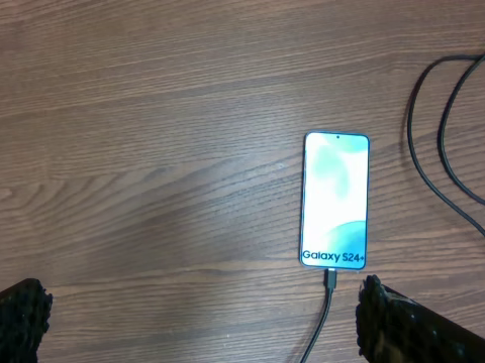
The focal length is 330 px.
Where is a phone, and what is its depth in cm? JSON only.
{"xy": [337, 150], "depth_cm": 38.6}
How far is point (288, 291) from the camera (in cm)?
38.0
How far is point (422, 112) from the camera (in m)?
0.40
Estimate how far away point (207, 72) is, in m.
0.41
